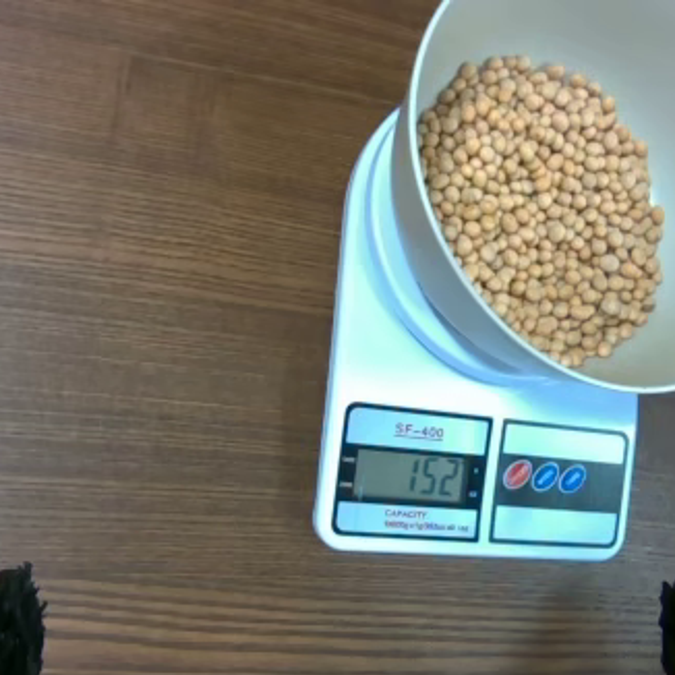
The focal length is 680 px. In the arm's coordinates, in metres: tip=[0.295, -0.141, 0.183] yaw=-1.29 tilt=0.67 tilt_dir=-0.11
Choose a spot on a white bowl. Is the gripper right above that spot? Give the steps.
White bowl: pixel (667, 50)
Spot straight below the gripper: (229, 522)
Offset right in the image ~ 0.161 m
Offset up in the image ~ 0.195 m
Image right, in the arm's axes = (cos(yaw), sin(yaw)) = (cos(-1.29), sin(-1.29)) = (0.277, -0.961)
Image up, in the arm's axes = (-sin(yaw), cos(yaw)) = (0.961, 0.277)
Move = offset right * image right + offset up * image up = 0.161 * (0.277, -0.961) + 0.195 * (0.961, 0.277) = (0.232, -0.101) m
Goal = tip + move = (0.295, -0.141) + (0.232, -0.101) = (0.527, -0.242) m
Length of the move = sqrt(0.232**2 + (-0.101)**2) = 0.253 m
Lined up (within 0.02 m)? 0.253 >= 0.02, so no
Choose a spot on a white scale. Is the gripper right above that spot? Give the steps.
White scale: pixel (475, 452)
Spot straight below the gripper: (229, 522)
Offset right in the image ~ 0.103 m
Offset up in the image ~ 0.031 m
Image right, in the arm's axes = (cos(yaw), sin(yaw)) = (cos(-1.29), sin(-1.29)) = (0.277, -0.961)
Image up, in the arm's axes = (-sin(yaw), cos(yaw)) = (0.961, 0.277)
Move = offset right * image right + offset up * image up = 0.103 * (0.277, -0.961) + 0.031 * (0.961, 0.277) = (0.058, -0.090) m
Goal = tip + move = (0.295, -0.141) + (0.058, -0.090) = (0.353, -0.231) m
Length of the move = sqrt(0.058**2 + (-0.090)**2) = 0.107 m
Lined up (within 0.02 m)? 0.107 >= 0.02, so no
